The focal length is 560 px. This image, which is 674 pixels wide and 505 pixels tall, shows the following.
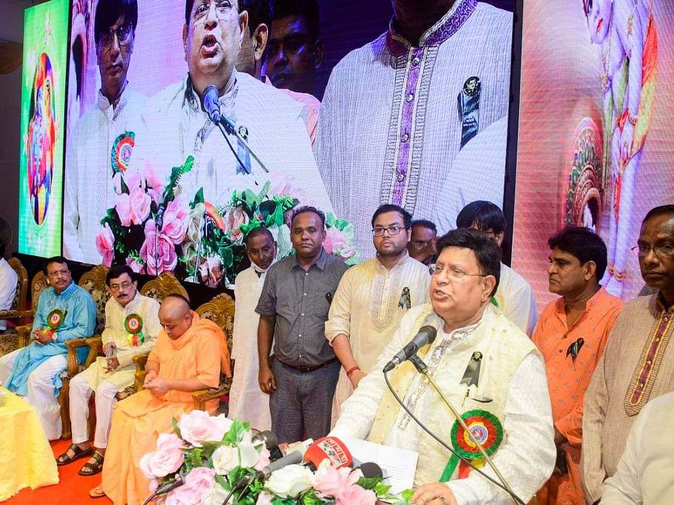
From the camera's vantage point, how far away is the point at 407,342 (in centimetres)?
187

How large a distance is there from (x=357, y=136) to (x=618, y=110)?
1560mm

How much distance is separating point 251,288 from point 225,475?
2522mm

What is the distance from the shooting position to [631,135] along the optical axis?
2.69 metres

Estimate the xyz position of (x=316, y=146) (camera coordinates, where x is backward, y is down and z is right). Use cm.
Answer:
(-393, -74, -15)

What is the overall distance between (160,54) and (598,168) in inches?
157

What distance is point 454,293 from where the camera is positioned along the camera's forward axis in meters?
1.70

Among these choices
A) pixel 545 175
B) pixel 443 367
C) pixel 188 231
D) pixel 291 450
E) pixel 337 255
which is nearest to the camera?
pixel 291 450

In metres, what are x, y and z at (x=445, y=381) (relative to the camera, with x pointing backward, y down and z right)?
(-1.71, 0.39, 0.33)

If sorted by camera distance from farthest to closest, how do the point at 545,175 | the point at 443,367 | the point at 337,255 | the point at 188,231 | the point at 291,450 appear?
the point at 188,231 > the point at 337,255 > the point at 545,175 > the point at 443,367 > the point at 291,450

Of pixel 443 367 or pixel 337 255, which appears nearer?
pixel 443 367

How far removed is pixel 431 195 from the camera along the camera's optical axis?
132 inches

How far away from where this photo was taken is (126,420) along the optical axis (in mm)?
3365

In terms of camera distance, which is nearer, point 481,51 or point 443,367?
point 443,367

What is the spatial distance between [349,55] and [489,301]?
2430 mm

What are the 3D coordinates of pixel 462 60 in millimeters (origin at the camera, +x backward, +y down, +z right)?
(-3234, -1106, 719)

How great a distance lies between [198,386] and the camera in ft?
11.1

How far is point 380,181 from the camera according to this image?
141 inches

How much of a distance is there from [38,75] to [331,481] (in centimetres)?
716

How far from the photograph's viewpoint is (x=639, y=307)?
197 cm

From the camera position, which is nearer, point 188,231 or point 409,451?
point 409,451

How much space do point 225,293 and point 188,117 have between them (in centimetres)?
172

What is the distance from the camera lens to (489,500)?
58.2 inches
